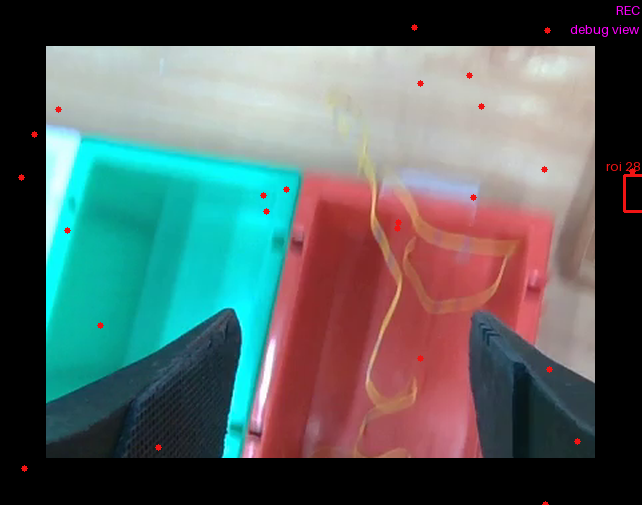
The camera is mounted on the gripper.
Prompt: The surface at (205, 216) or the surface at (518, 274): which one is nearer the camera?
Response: The surface at (518, 274).

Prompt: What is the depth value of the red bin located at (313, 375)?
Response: About 0.327 metres.

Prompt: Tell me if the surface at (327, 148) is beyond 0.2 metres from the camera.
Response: Yep.

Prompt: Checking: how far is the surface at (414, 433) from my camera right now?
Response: About 0.319 metres.

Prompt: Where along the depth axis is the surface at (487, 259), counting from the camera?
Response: About 0.322 metres.

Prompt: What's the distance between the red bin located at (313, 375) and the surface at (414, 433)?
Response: About 0.065 metres.

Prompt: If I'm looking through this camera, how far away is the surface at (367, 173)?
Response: About 0.349 metres.

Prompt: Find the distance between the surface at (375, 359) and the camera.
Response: About 0.329 metres.

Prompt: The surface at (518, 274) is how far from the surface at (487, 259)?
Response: About 0.061 metres.

